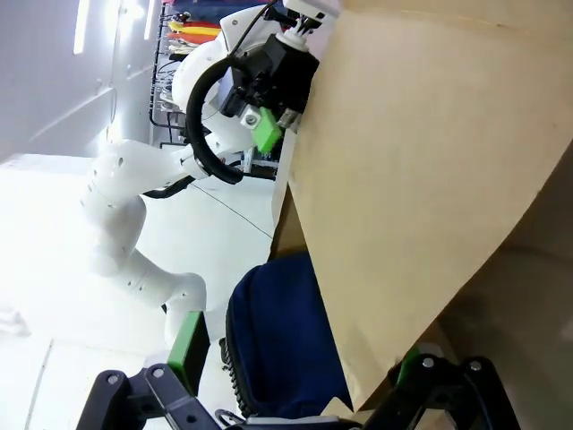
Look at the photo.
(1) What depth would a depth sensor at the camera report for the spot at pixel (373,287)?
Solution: About 6.0 inches
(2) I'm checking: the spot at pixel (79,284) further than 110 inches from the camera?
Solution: No
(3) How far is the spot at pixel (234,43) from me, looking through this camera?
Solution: About 12.7 inches
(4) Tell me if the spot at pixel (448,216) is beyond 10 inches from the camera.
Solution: No
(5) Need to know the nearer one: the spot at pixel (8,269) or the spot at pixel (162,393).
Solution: The spot at pixel (162,393)
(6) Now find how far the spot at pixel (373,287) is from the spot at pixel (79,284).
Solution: About 96.7 inches
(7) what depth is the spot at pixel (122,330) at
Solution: About 91.9 inches
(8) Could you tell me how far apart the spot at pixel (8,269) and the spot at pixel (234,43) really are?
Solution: About 103.9 inches
